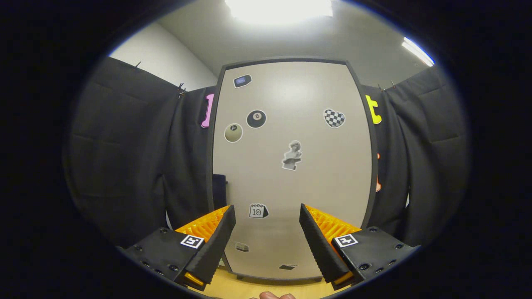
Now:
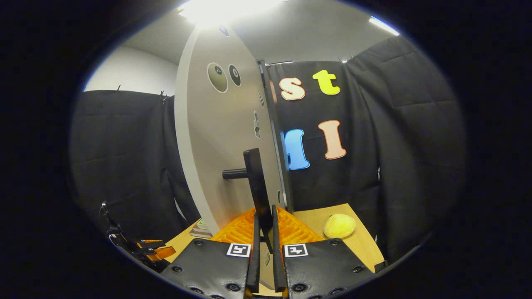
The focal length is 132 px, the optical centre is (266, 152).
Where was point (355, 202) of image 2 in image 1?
hidden
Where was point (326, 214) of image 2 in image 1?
hidden
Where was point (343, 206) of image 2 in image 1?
hidden
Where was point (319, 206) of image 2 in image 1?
hidden
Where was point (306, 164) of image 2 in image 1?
hidden
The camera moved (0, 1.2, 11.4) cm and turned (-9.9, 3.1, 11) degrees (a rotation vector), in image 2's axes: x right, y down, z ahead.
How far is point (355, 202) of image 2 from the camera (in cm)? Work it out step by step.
In image 1: hidden, so can't triangulate
Depth ≈ 80.1 cm
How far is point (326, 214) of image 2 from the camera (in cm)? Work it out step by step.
In image 1: hidden, so can't triangulate
Depth ≈ 73.6 cm
